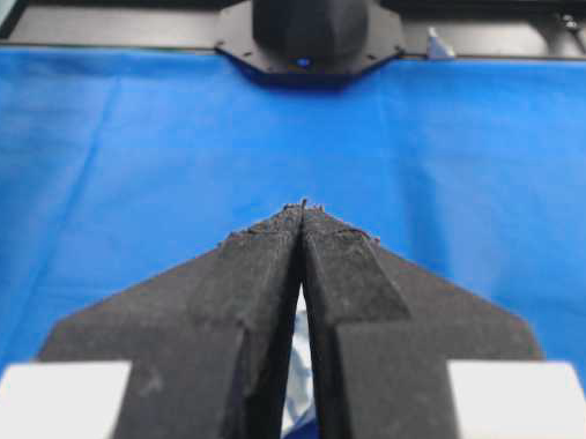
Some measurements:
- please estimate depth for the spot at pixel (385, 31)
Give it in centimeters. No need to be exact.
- 84 cm
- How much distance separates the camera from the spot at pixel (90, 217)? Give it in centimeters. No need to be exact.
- 63 cm
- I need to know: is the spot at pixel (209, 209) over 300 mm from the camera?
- yep
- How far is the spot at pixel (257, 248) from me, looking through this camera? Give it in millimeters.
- 128 mm
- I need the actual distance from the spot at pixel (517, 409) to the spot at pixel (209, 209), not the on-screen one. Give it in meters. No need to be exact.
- 0.57 m
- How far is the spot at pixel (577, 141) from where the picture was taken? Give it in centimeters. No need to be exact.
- 70 cm
